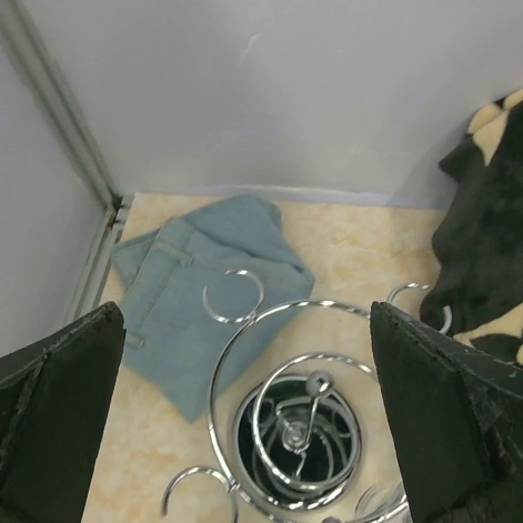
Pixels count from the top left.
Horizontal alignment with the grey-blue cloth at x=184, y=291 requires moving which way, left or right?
left

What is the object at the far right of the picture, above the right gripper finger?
It is a dark fabric item with cream-coloured patches.

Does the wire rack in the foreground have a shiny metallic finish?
Yes, the wire rack has a shiny, silver-coloured metallic finish.

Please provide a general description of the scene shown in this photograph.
The photograph looks down into a corner with pale walls and a beige, marbled surface. A folded piece of blue fabric lies near the corner, a dark cloth with cream patches is at the right, and a shiny metal wire rack stands in the foreground. Two dark gripper fingers extend into view from the lower left and lower right.

